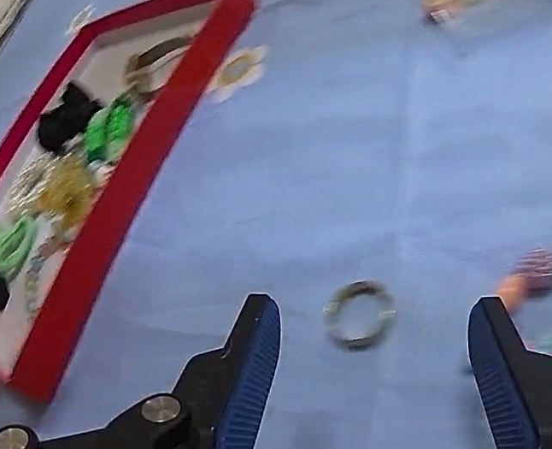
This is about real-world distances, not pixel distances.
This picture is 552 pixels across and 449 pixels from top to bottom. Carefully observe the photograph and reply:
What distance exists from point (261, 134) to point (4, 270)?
21.5cm

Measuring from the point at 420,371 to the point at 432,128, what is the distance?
9.9 centimetres

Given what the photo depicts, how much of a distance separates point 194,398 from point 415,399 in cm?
9.2

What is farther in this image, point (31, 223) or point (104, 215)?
point (31, 223)

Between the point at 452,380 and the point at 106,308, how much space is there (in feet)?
0.586

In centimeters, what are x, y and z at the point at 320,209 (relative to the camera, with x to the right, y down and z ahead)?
(1.8, -0.6, 21.6)

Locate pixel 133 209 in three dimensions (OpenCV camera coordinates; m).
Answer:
(-0.078, -0.007, 0.282)

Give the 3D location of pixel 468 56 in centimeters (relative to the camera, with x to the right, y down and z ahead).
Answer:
(8.3, -7.4, 21.1)

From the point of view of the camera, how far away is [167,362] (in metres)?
0.219

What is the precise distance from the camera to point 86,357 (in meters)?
0.251

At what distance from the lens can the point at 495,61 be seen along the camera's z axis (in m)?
0.201

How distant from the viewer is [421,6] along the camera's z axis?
0.803 ft

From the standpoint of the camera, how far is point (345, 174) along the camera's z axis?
8.58 inches

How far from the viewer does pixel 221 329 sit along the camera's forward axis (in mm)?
212

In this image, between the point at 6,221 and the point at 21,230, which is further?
the point at 6,221

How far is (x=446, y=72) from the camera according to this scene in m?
0.214

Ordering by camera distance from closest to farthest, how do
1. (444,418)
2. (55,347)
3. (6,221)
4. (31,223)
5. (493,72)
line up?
(444,418), (493,72), (55,347), (31,223), (6,221)

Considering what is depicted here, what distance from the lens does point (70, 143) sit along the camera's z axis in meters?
0.379

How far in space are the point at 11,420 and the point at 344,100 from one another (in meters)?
0.252

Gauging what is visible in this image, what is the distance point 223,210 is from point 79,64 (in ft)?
0.974

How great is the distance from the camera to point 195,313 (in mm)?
225

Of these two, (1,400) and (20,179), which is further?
(20,179)

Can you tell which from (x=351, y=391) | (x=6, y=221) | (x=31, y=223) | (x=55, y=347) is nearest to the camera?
(x=351, y=391)
